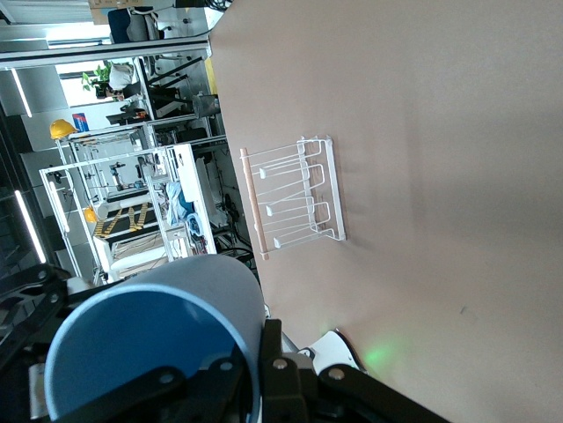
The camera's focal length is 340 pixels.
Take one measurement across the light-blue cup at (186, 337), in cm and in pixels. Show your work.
Physical size: about 8.1 cm
Opposite edges: (55, 336), (260, 338)
Apparent size = sqrt((260 - 55)^2 + (338 - 336)^2) = 205 px
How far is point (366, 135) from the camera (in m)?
0.62
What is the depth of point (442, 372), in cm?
59.6
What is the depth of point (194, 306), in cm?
20.8
